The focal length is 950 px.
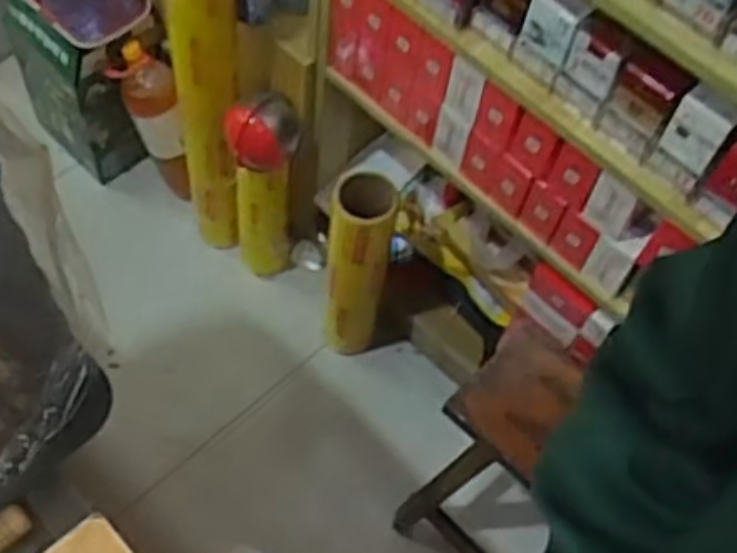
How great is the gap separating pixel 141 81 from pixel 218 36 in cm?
32.1

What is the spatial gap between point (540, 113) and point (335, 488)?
0.717m

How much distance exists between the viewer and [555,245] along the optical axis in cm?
117.2

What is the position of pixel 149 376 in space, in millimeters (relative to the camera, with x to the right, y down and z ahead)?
(-372, 169, 1586)

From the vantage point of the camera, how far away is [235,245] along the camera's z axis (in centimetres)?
166.2

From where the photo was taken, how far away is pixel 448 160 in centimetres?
124.5

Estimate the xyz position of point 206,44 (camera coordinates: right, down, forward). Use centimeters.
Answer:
(-21.1, -30.2, 123.9)

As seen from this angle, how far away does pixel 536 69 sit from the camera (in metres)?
1.042

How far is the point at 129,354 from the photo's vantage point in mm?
1576

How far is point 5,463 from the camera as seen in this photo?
55.5 centimetres

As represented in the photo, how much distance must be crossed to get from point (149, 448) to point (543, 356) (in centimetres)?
71.0

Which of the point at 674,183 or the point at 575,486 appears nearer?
the point at 575,486

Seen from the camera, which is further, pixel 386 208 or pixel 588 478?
pixel 386 208

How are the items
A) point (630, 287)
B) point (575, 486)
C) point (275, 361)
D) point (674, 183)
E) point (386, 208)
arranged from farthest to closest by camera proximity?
point (275, 361) → point (386, 208) → point (630, 287) → point (674, 183) → point (575, 486)

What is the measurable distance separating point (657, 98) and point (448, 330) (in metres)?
0.701

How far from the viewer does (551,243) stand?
1.170 meters

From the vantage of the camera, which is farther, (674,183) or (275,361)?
(275,361)

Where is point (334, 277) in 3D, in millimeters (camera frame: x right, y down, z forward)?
(-51, 2, 1407)

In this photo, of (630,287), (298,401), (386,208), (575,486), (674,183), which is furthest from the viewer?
(298,401)

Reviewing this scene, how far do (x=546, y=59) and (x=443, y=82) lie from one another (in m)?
0.165

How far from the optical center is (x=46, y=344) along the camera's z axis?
56.0 centimetres

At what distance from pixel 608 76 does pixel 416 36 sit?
25.4cm

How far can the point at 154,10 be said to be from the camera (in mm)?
1447
